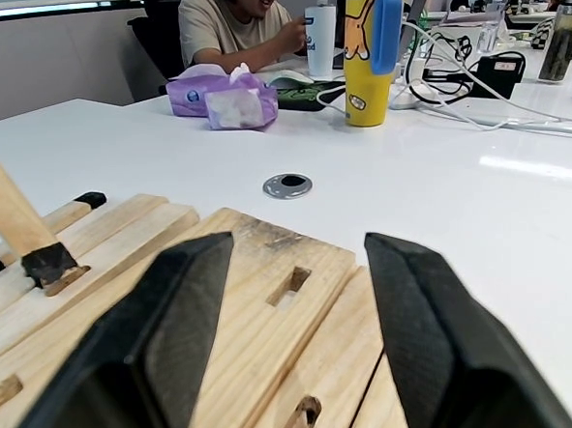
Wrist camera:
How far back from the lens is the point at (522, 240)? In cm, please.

24.3

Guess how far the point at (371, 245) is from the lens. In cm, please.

9.7

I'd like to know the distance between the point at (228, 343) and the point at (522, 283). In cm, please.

20.5

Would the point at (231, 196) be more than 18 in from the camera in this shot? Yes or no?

no

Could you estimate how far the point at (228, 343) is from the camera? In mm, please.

158

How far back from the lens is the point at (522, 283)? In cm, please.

20.4

